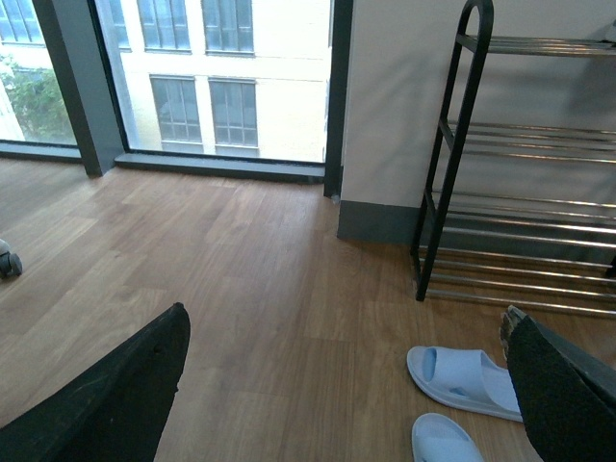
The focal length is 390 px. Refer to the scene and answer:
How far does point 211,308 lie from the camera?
81.6cm

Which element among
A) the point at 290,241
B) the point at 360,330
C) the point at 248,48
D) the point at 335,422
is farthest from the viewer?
the point at 248,48

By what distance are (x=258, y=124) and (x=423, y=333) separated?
1003mm

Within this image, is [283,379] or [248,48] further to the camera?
[248,48]

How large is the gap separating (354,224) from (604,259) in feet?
1.93

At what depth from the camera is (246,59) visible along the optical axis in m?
1.31

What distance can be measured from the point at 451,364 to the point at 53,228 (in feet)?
3.66

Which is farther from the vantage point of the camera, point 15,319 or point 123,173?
point 123,173

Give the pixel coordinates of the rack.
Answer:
(520, 213)

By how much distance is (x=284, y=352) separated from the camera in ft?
2.35

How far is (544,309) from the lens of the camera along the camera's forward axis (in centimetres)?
81.1

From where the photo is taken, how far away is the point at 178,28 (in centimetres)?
130.9

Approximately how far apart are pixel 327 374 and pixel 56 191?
1.18 meters

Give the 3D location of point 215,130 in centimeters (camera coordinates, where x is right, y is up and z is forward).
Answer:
(-35.7, 41.1, 148.7)

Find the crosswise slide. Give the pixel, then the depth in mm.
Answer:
(462,380), 603 mm

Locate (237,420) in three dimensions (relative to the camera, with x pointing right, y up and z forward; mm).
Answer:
(-111, -293, 609)

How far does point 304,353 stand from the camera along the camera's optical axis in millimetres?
714

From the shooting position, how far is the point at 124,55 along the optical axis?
1.40 meters

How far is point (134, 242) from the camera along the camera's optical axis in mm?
1039
